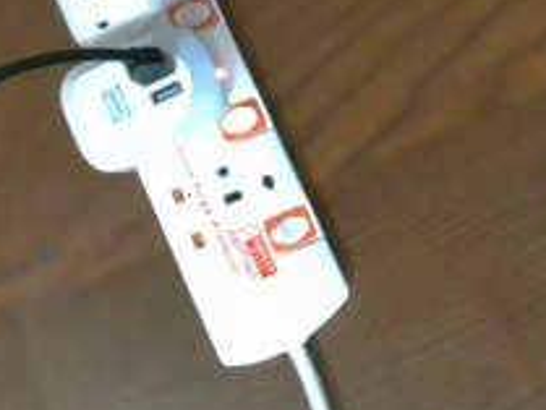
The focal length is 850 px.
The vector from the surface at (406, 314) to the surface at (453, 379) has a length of 3.6 centimetres.
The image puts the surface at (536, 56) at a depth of 41.3 centimetres.
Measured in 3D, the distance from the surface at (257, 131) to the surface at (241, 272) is 6.5 centimetres.
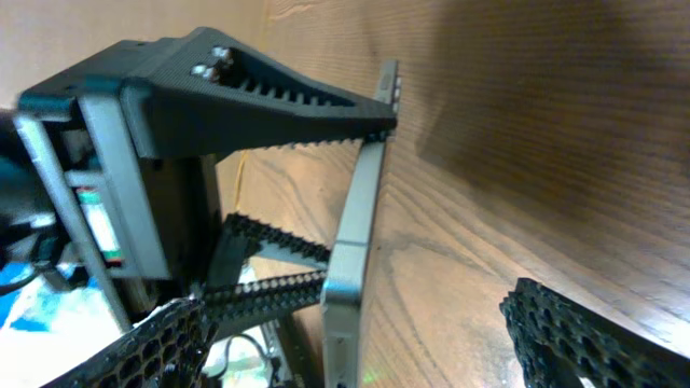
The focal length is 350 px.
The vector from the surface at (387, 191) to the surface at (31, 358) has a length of 95.6 centimetres.
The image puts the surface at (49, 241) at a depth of 11.2 centimetres.
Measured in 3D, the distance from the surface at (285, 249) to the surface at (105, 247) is 8.1 centimetres.
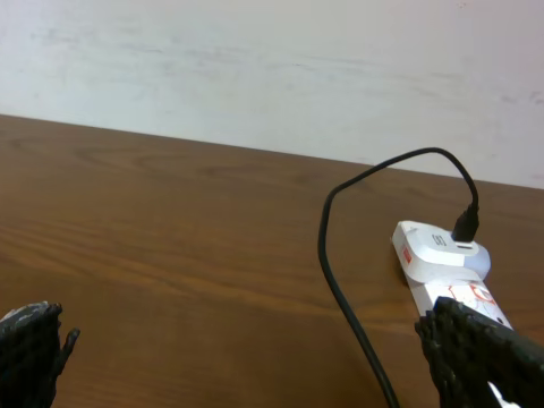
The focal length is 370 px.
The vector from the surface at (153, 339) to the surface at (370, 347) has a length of 17.1 centimetres.
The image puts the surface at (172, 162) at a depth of 53.5 centimetres.
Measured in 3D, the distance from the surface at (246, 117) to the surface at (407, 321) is 38.2 centimetres.
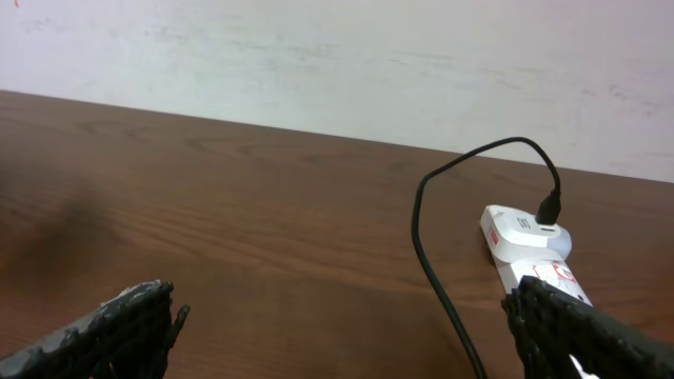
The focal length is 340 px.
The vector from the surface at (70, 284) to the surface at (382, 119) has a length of 47.2 centimetres.
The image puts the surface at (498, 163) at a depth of 57.1 centimetres.
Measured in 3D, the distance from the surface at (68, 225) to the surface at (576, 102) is 69.6 centimetres.
